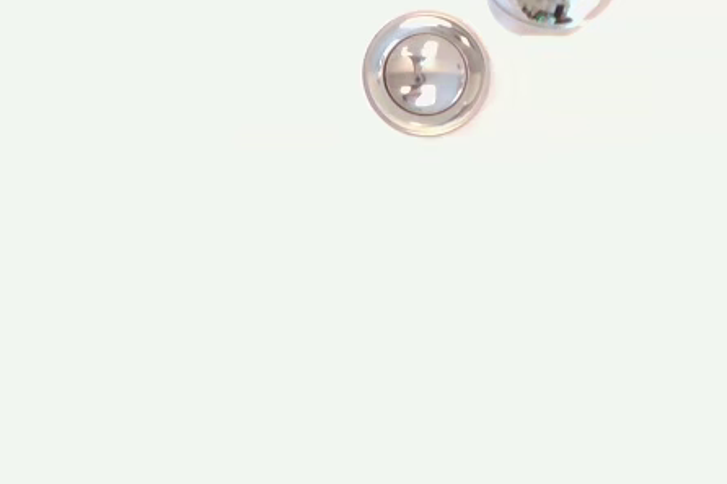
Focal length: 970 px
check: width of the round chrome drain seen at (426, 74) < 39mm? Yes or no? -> no
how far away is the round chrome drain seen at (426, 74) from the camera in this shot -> ~452mm
